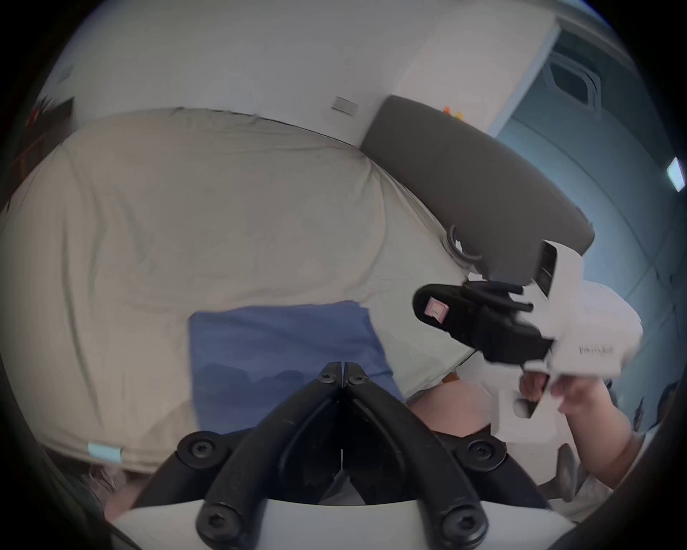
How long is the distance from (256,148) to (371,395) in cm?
76.5

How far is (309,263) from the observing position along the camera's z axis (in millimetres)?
341

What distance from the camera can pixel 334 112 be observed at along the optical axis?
108.9 centimetres

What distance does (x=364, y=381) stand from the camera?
0.085 meters

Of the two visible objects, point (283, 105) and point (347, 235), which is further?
point (283, 105)

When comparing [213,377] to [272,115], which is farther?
[272,115]

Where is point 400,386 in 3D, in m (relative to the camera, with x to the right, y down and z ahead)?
(0.083, 0.162, 0.264)

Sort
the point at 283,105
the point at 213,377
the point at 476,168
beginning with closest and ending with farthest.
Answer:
the point at 213,377, the point at 476,168, the point at 283,105

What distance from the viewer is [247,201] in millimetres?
371

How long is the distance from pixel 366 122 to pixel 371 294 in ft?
4.709

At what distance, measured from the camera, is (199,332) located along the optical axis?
18.7 centimetres

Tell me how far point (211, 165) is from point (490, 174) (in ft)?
3.236

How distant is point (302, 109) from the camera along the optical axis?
100.3cm

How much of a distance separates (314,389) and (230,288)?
21.7cm

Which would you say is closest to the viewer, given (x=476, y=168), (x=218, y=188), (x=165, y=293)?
(x=165, y=293)

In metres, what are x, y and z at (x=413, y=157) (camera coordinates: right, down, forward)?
(0.387, -0.658, 0.963)

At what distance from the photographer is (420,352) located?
0.323m

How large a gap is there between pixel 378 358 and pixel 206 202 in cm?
40.4

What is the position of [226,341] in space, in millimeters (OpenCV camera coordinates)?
(-131, 73, 198)

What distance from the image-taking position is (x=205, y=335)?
188 millimetres

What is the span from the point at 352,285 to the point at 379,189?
0.580 metres

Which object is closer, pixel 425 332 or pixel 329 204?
pixel 425 332

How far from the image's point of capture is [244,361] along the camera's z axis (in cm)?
19.2
